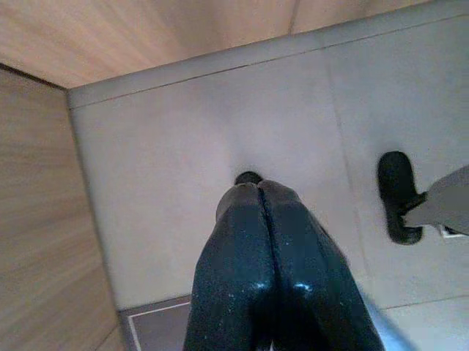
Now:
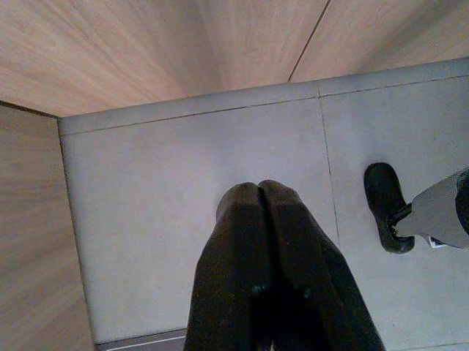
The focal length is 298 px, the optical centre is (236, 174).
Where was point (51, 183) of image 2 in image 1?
[63, 152]
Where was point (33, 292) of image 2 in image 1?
[52, 253]
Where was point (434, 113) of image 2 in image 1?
[445, 56]
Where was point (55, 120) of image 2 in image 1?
[63, 92]
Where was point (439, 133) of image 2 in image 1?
[451, 76]
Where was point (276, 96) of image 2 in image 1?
[279, 52]
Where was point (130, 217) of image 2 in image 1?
[141, 184]
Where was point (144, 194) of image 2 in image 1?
[154, 161]
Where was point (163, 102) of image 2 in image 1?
[166, 68]
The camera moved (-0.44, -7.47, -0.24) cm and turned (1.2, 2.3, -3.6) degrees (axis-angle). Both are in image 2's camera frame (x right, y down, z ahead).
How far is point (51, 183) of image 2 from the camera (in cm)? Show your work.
Same point in image 1: (63, 152)
Lens distortion: small
Corrected for the turn = (63, 152) rotated by (-1.2, -2.3, 3.6) degrees = (49, 146)
Shift in y = 146 - 183 = -37 px
Pixels from centre = 146 - 174 = -28 px
Depth = (focal length * move down - pixels from centre * move ahead) / shift = (298 * (-7.47) - (-28) * (-0.24)) / (-37) = (-2226.06 - 6.72) / (-37) = -2232.78 / (-37) = 60.3 cm
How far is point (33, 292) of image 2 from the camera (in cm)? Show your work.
Same point in image 1: (52, 253)
Lens distortion: small
Corrected for the turn = (52, 253) rotated by (-1.2, -2.3, 3.6) degrees = (29, 249)
Shift in y = 249 - 292 = -43 px
Pixels from centre = 249 - 174 = 75 px
Depth = (focal length * move down - pixels from centre * move ahead) / shift = (298 * (-7.47) - 75 * (-0.24)) / (-43) = (-2226.06 - (-18)) / (-43) = -2208.06 / (-43) = 51.4 cm
